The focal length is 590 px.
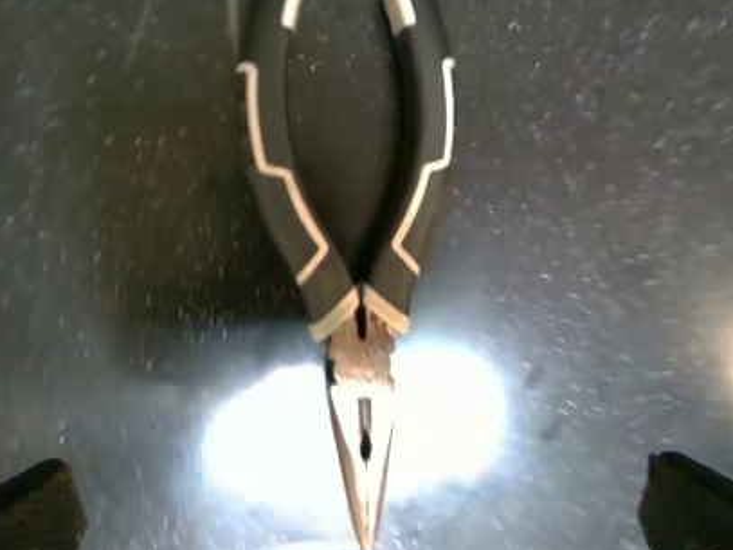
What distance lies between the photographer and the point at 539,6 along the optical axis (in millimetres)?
173

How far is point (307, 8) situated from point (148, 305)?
0.093 meters

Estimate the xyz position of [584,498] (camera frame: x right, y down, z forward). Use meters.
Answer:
(0.073, 0.075, 0.197)

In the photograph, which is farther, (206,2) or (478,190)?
(478,190)

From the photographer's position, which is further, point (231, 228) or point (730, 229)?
point (730, 229)

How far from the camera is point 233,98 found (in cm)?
15.9

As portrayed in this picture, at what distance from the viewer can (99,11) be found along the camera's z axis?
150 mm

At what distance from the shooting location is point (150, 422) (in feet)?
0.545

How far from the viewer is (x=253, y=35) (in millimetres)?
145

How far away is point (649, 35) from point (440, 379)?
123 mm

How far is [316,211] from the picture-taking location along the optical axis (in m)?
0.167

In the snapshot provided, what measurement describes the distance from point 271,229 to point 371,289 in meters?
0.031

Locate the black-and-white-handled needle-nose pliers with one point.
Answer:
(361,314)

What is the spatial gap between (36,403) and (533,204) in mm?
156

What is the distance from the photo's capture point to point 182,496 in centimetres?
17.1

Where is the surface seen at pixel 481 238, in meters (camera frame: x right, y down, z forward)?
(0.035, -0.011, 0.179)

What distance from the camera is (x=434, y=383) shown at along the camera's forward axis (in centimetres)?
18.1

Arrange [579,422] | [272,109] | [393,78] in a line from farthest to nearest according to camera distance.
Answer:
1. [579,422]
2. [393,78]
3. [272,109]
